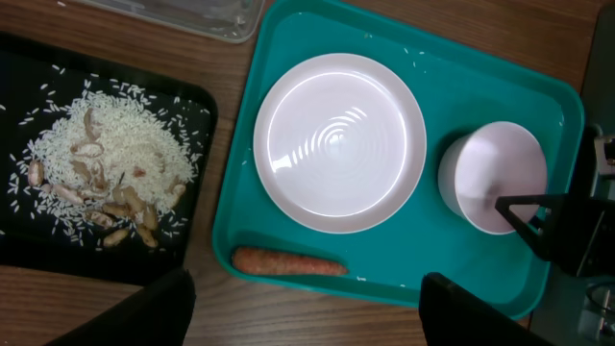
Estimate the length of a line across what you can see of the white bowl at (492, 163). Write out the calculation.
Physical size ≈ 12.3 cm
Opposite edges: (459, 215), (528, 131)
Size in pixels = √((528 − 459)² + (215 − 131)²) = 109 px
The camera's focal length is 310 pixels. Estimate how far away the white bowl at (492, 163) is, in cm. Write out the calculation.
Distance = focal length × physical size / size in pixels = 310 × 12.3 / 109 = 35.0 cm
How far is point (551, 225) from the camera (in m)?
0.291
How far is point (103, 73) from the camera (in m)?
0.289
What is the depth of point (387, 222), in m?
0.362
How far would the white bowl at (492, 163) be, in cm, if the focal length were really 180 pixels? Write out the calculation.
Distance = focal length × physical size / size in pixels = 180 × 12.3 / 109 = 20.3 cm
